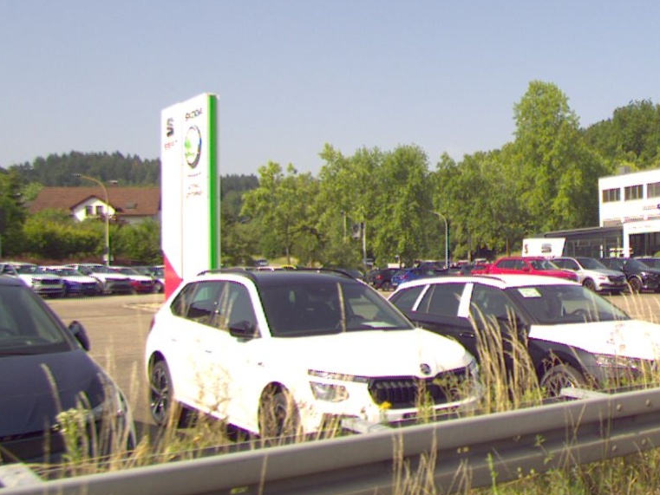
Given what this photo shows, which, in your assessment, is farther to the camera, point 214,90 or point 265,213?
point 265,213

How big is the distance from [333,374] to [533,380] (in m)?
2.76

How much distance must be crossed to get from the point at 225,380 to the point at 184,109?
1997 cm

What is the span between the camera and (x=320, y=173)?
74452mm

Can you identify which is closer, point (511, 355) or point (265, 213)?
point (511, 355)

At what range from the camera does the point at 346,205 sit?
2914 inches

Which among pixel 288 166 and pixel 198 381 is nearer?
pixel 198 381

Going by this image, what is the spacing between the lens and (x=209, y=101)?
2534cm

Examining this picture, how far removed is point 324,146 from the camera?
75457 millimetres

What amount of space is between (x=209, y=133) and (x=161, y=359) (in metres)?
16.7

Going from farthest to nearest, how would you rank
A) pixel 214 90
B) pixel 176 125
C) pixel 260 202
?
pixel 260 202, pixel 176 125, pixel 214 90

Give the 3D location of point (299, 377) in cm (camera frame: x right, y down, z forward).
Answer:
(-20, 95, 666)

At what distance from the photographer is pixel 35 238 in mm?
70170

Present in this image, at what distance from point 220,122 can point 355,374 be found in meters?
19.7

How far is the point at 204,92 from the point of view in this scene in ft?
83.3

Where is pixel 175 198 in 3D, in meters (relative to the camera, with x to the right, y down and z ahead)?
(-4.55, -1.47, 27.55)

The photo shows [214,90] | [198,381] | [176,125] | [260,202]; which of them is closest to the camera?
[198,381]

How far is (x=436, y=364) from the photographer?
6606mm

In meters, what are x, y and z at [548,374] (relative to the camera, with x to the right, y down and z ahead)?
(2.16, 1.21, 8.28)

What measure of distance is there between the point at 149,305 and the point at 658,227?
224ft

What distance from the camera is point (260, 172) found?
69.7m

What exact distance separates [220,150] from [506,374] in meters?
17.8

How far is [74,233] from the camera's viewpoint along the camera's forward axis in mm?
74124
